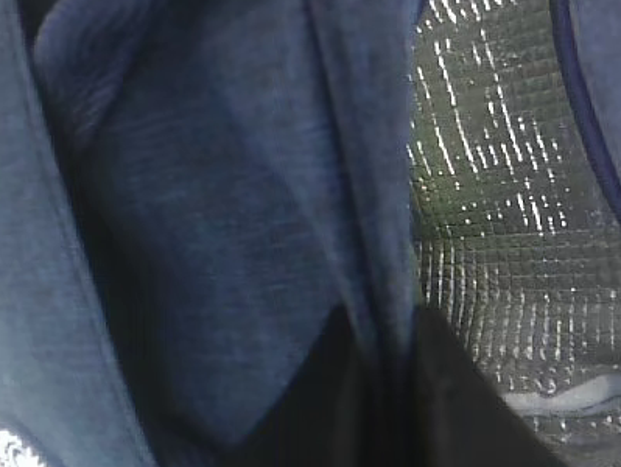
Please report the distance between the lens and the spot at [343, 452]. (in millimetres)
81 millimetres

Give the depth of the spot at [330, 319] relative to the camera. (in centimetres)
11.4 centimetres

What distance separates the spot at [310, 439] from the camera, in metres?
0.083 metres

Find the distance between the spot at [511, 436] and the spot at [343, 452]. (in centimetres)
1.8 centimetres

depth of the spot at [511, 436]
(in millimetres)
83 millimetres

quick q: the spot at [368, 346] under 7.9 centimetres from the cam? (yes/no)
no

